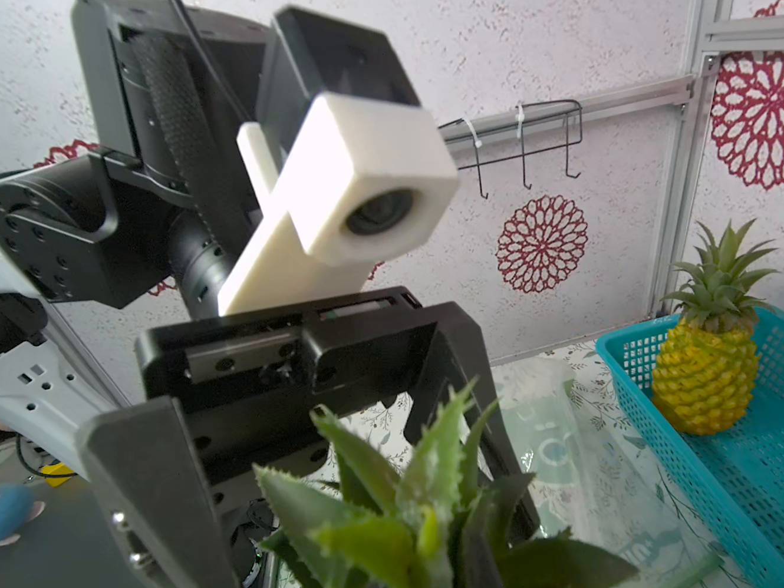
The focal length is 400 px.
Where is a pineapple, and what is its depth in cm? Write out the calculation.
Pixel: (704, 376)
Opposite edges: (692, 433), (731, 226)
Size in pixels = √((731 − 692)² + (433 − 226)²) = 211 px
True size ≈ 25.2 cm
Depth = focal length × true size ÷ size in pixels = 400 × 25.2 ÷ 211 = 47.8 cm
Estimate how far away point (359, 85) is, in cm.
8.6
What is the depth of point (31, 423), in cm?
33.6
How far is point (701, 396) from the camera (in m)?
0.495
